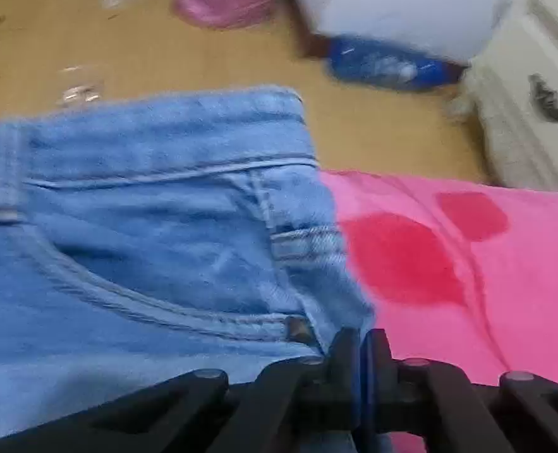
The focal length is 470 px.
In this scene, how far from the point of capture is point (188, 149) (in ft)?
0.508

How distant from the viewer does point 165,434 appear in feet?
0.228

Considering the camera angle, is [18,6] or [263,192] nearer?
[263,192]

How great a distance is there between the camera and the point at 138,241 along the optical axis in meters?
0.146

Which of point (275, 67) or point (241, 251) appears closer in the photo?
point (241, 251)

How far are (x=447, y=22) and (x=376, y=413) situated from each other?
1315 mm

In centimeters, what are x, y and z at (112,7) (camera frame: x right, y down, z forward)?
(-53.1, -66.0, 127.6)

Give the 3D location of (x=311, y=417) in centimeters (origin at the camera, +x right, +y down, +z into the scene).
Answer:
(0.6, 3.8, 8.9)

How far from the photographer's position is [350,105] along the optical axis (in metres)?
1.184

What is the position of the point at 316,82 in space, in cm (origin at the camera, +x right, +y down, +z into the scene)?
(9.3, -38.5, 122.1)

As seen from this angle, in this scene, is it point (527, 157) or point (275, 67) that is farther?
point (275, 67)

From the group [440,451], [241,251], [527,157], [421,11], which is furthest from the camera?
[421,11]

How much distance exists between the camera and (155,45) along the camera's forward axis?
1.182m

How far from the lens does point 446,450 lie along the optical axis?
6.7 centimetres

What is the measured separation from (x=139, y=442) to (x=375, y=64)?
1.271 metres

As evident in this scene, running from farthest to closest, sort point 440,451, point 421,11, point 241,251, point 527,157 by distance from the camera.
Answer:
point 421,11, point 527,157, point 241,251, point 440,451

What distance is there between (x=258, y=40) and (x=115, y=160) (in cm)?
126.5

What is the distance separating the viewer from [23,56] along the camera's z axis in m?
1.049

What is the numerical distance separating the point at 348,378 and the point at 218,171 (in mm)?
83

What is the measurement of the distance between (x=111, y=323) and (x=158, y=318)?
0.048 ft

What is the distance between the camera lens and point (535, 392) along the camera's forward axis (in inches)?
3.00

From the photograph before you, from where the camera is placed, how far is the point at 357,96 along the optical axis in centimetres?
122.2

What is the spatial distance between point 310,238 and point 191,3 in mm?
1262
